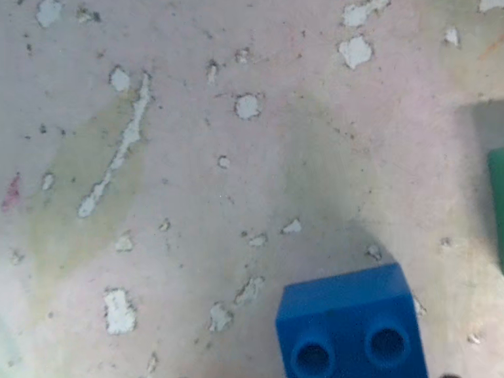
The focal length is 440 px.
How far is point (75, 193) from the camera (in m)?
0.118
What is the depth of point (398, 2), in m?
0.109
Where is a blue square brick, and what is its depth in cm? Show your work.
Location: (350, 360)
Endpoints: (285, 374), (422, 347)
Span in the image = √((422 - 285)² + (374 - 347)²) = 140 px
Physical span ≈ 2.9 cm
Distance = focal length × physical span / span in the image = 440 × 2.9 / 140 = 9.1 cm
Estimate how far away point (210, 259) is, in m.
0.117
